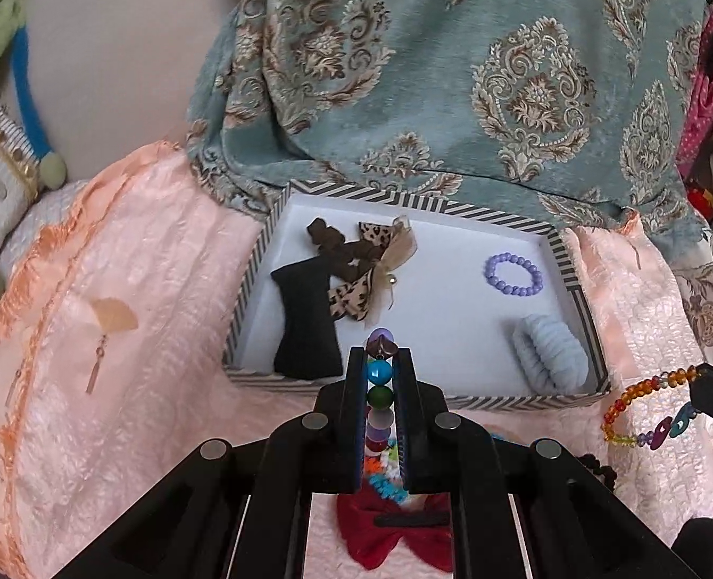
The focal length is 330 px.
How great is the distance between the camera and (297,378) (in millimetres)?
227

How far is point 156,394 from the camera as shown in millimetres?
199

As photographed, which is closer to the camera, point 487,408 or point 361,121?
point 487,408

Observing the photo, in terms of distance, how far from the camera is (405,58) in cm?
32.6

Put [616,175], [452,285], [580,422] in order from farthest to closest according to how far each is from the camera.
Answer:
[616,175] > [452,285] > [580,422]

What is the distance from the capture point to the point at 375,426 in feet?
0.400

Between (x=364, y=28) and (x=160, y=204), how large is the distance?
1.113 ft

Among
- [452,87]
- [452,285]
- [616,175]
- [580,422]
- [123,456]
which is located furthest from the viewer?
[616,175]

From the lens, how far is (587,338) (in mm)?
269

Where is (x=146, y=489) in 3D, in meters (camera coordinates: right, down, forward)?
(-0.146, 0.137, 0.158)

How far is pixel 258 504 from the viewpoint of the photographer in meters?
0.053

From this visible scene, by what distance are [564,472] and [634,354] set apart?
1.234ft

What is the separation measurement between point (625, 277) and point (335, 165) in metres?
0.452

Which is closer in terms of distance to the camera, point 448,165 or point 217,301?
point 217,301

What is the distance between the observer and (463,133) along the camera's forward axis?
14.96 inches

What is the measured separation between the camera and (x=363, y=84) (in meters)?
0.347

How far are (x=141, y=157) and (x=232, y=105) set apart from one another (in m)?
0.199

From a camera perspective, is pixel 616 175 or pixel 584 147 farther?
pixel 616 175

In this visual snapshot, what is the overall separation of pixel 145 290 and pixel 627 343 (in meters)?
0.550

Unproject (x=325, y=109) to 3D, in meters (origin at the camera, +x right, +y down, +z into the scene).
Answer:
(-0.044, -0.234, 0.382)

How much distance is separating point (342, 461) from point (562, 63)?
0.531 metres

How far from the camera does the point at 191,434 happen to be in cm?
20.5

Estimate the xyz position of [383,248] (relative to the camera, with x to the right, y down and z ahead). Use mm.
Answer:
(27, -41, 324)
